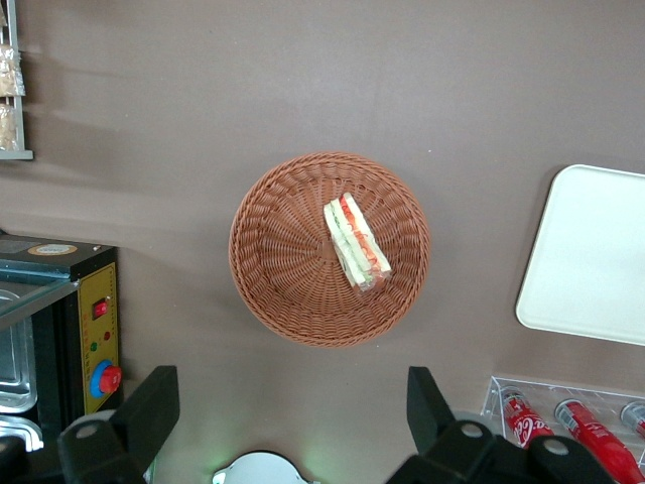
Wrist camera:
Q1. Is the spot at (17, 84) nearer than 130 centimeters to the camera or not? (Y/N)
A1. Y

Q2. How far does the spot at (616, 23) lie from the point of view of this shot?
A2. 53.1 centimeters

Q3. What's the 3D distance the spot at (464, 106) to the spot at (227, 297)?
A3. 47.1 centimeters

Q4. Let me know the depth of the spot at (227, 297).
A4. 64.8 centimeters

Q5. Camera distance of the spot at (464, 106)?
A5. 56.3 centimeters

